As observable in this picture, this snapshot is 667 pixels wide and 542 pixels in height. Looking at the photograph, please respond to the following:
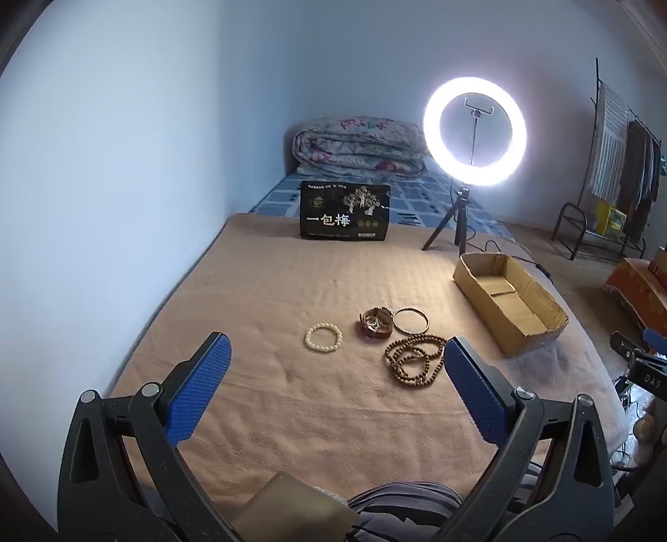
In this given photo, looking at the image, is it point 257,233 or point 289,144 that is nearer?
point 257,233

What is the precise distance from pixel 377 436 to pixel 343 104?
5.757ft

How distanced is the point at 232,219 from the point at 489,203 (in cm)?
190.5

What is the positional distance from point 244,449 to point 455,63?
2.087m

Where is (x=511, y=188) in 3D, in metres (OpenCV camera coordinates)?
(1.438, -0.610, 1.663)

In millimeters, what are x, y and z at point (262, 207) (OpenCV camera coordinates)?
(-269, -207, 912)

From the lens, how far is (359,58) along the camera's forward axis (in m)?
1.282

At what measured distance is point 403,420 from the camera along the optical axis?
28.8cm

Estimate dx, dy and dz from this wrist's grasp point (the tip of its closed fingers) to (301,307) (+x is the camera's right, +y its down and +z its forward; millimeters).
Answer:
(-61, 46, 336)

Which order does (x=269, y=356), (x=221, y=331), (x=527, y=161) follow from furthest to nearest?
1. (x=527, y=161)
2. (x=221, y=331)
3. (x=269, y=356)

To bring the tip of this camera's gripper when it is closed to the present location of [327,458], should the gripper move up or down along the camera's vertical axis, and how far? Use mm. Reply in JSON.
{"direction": "down", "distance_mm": 201}

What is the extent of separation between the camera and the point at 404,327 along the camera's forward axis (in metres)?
0.432

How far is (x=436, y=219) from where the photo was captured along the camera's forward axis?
0.887 meters

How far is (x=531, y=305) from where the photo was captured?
1.494 ft

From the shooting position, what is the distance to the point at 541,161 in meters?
1.476

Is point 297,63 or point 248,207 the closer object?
point 248,207

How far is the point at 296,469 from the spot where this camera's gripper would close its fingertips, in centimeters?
23.6

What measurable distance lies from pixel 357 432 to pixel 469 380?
259 mm

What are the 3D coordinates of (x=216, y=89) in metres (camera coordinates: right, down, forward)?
(-0.314, -0.461, 0.515)

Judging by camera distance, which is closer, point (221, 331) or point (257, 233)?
point (221, 331)

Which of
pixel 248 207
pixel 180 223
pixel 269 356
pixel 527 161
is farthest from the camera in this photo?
pixel 527 161

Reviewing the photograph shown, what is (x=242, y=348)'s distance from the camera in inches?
14.81

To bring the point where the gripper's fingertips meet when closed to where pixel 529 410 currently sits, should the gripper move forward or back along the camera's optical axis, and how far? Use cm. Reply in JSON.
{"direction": "back", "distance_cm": 7.8}

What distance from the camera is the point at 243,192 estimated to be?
2.700 ft

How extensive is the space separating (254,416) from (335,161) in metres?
1.210

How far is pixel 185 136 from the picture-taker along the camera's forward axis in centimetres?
45.2

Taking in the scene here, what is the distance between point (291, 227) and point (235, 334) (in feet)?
1.301
